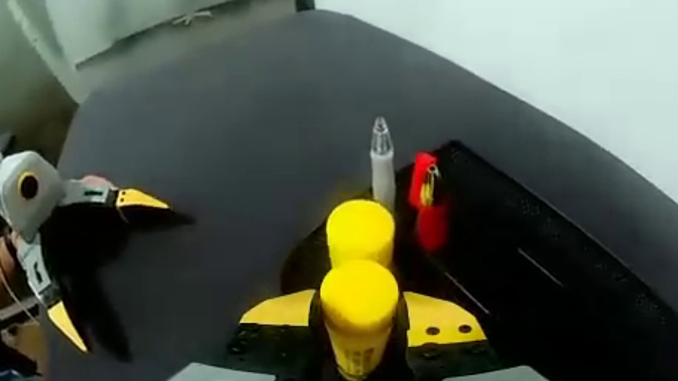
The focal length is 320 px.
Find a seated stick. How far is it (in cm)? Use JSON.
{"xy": [361, 232], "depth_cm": 13.2}
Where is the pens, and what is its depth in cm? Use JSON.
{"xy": [425, 195], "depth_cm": 12.8}
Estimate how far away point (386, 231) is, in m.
0.132
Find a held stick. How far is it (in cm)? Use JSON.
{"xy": [359, 317], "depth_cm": 9.9}
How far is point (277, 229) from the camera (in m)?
0.268
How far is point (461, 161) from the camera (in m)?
0.188
